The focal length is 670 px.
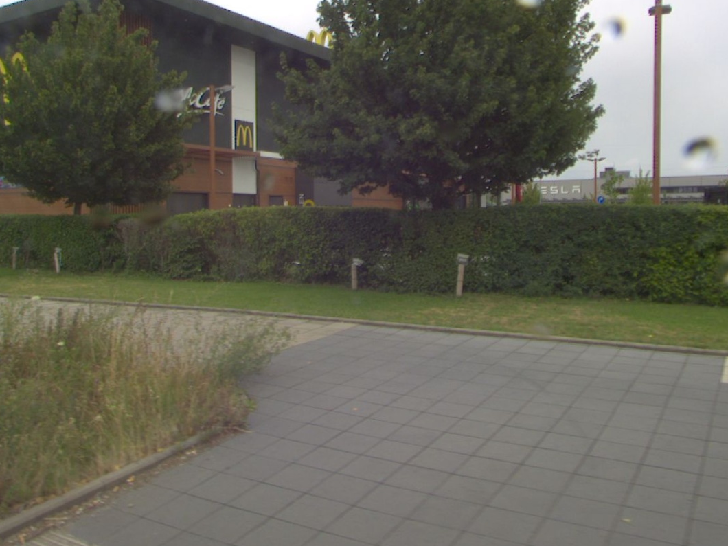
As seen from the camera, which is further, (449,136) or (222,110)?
(222,110)

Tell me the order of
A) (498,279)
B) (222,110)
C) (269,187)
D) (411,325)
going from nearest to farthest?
(411,325) → (498,279) → (222,110) → (269,187)

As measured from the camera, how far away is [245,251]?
13.6 metres

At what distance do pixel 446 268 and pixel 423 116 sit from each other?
8.52 ft

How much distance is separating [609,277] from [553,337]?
355 centimetres

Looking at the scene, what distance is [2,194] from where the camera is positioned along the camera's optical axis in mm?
27809

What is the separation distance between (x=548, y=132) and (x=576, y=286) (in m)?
2.36

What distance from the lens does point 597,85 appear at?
1203cm

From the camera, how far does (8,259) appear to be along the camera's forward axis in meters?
17.8

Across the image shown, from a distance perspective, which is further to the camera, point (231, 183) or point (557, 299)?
point (231, 183)

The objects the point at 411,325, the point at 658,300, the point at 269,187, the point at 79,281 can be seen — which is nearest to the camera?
the point at 411,325

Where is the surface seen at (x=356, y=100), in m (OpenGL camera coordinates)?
(-0.11, 2.45, -9.87)

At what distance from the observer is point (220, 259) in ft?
46.4

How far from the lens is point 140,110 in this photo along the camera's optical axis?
1689cm

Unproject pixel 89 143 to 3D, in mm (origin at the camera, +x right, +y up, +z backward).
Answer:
(-6697, 3020, -16042)

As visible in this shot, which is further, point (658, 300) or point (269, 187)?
point (269, 187)

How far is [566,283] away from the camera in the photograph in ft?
34.9

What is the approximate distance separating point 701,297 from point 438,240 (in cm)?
389

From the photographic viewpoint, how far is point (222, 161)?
28.6 m

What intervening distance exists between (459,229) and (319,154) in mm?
2640

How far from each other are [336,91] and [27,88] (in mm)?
9476

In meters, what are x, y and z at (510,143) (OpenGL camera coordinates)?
(2.23, 1.90, -10.30)

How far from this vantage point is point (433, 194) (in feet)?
34.9
